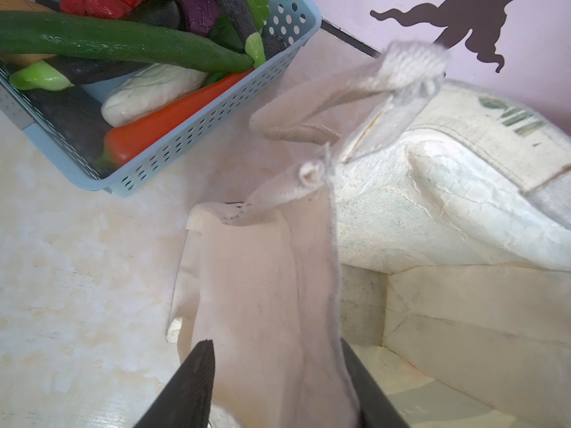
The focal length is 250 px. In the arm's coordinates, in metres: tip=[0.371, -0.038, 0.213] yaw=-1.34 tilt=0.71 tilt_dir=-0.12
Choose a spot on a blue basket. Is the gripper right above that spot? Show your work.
Blue basket: pixel (293, 22)
Where the gripper would land: (217, 296)
Offset right in the image ~ 0.074 m
Offset up in the image ~ 0.297 m
Image right, in the arm's axes = (cos(yaw), sin(yaw)) = (cos(-1.34), sin(-1.34)) = (0.229, -0.973)
Image up, in the arm's axes = (-sin(yaw), cos(yaw)) = (0.973, 0.229)
Move = offset right * image right + offset up * image up = 0.074 * (0.229, -0.973) + 0.297 * (0.973, 0.229) = (0.306, -0.004) m
Target = tip + move = (0.371, -0.038) + (0.306, -0.004) = (0.677, -0.042) m
Length of the move = sqrt(0.306**2 + (-0.004)**2) = 0.306 m
Lined up (within 0.02 m)? 0.306 >= 0.02, so no
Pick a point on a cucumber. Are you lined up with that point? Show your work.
Cucumber: pixel (7, 31)
Where the gripper would land: (217, 296)
Offset right in the image ~ -0.168 m
Offset up in the image ~ 0.193 m
Image right, in the arm's axes = (cos(yaw), sin(yaw)) = (cos(-1.34), sin(-1.34)) = (0.229, -0.973)
Image up, in the arm's axes = (-sin(yaw), cos(yaw)) = (0.973, 0.229)
Move = offset right * image right + offset up * image up = -0.168 * (0.229, -0.973) + 0.193 * (0.973, 0.229) = (0.149, 0.208) m
Target = tip + move = (0.371, -0.038) + (0.149, 0.208) = (0.520, 0.170) m
Length of the move = sqrt(0.149**2 + 0.208**2) = 0.256 m
Lined up (within 0.02 m)? 0.256 >= 0.02, so no
